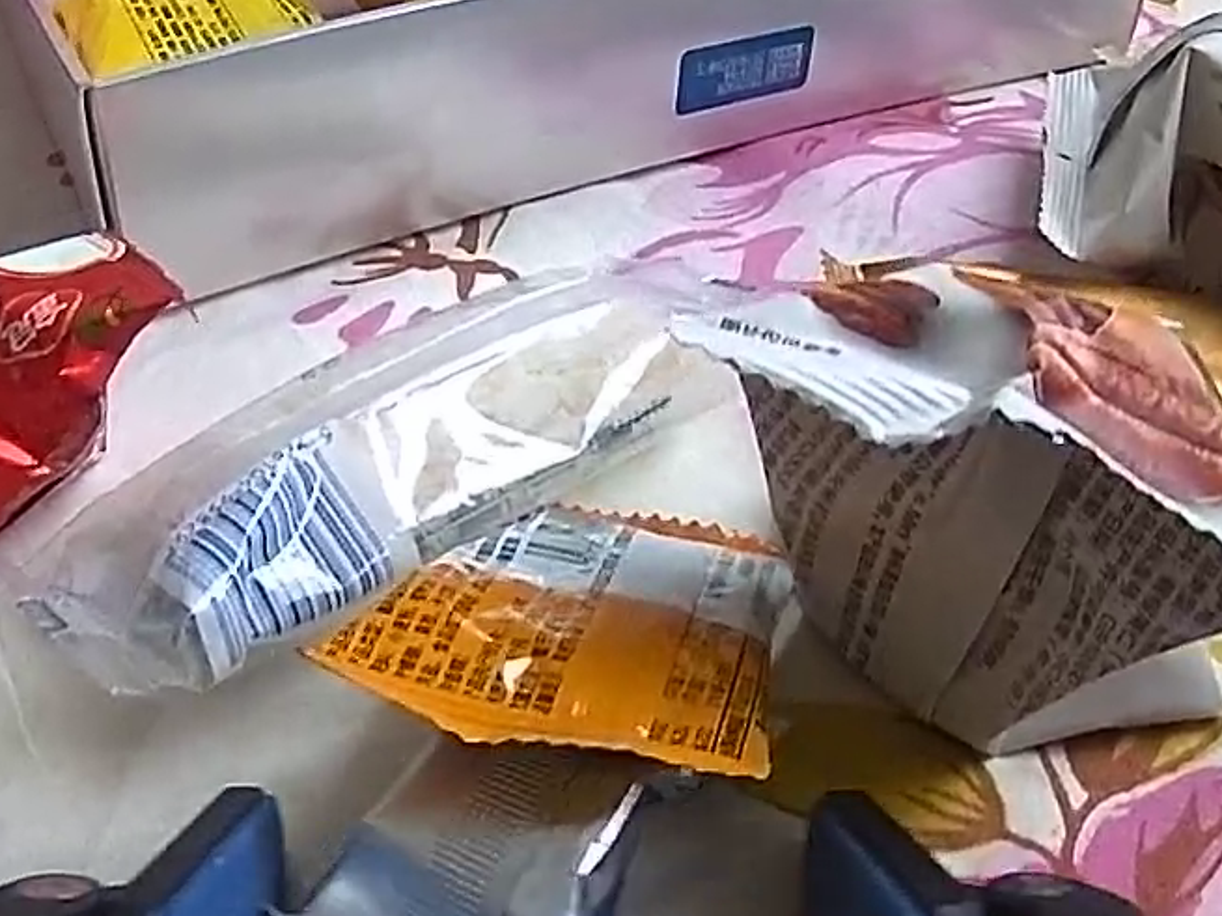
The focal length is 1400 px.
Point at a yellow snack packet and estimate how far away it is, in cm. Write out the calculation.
Pixel: (579, 624)
Opposite edges: (374, 605), (768, 656)
Span in pixels = sqrt((768 - 374)^2 + (656 - 605)^2) = 397 px
Actual span: about 4.5 cm
Depth = focal length * actual span / span in pixels = 1400 * 4.5 / 397 = 15.9 cm
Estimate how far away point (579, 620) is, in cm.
15.8
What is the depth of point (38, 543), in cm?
19.7
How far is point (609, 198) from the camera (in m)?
0.264
